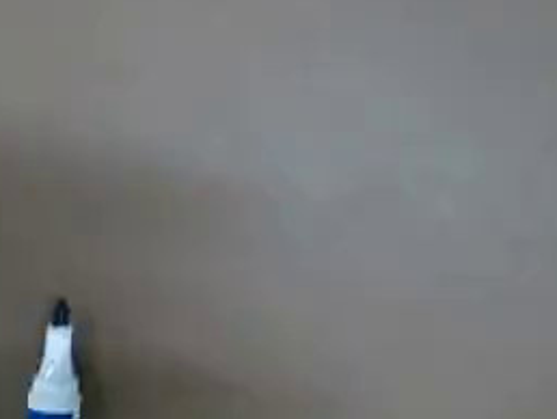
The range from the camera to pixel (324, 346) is 9.5 inches.
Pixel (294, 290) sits 9.5 inches from the camera.
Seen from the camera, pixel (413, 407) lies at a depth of 9.7 inches.
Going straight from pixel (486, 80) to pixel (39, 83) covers 5.0 inches.
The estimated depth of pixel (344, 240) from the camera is 9.5 inches.
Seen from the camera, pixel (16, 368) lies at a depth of 9.1 inches.
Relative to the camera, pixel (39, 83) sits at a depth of 9.1 inches.
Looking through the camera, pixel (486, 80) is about 9.6 inches away.
